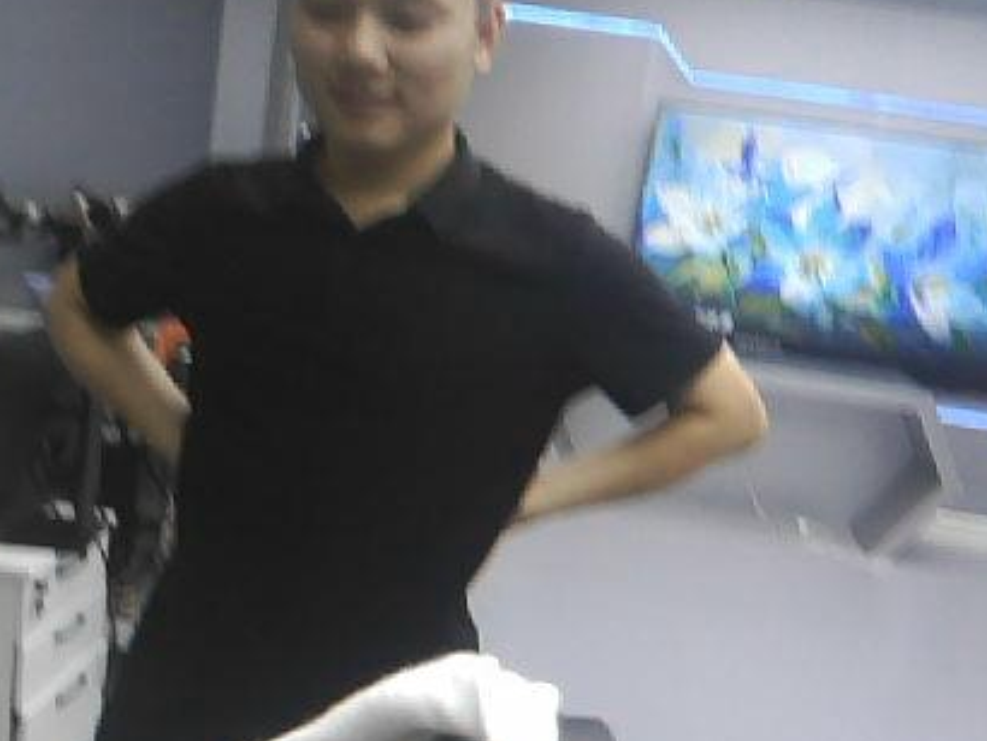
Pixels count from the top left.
Give your best guess for how wide the sleeve at (639, 345) is. I need it in centimeters. Tell me briefly. Answer: About 9.1 cm.
what length is the sleeve at (639, 345)
I need it in centimeters. Tell me briefly. Answer: It comes to about 12.8 cm.
